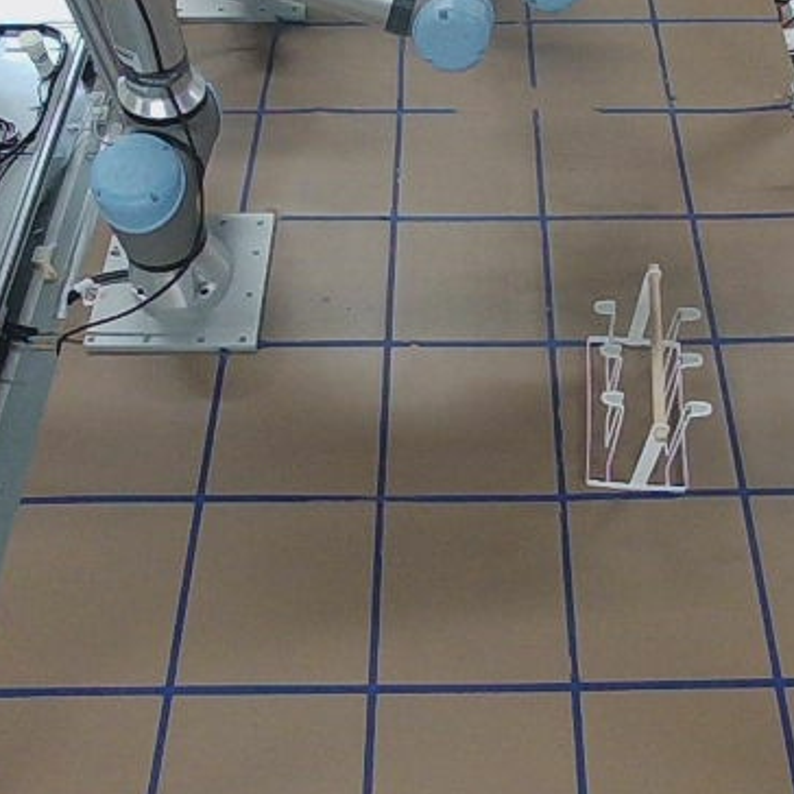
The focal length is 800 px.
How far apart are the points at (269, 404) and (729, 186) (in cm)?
81.7
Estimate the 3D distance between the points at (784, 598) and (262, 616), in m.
0.642
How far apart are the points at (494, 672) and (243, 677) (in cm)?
29.7
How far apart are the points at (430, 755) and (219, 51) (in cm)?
125.1
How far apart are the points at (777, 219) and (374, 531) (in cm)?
81.1
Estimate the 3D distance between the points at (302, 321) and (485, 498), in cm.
39.0
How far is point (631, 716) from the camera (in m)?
0.928
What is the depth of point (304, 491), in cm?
106.6
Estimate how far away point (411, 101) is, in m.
1.432
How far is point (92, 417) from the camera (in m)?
1.120
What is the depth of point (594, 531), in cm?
103.5
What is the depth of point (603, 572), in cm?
100.9
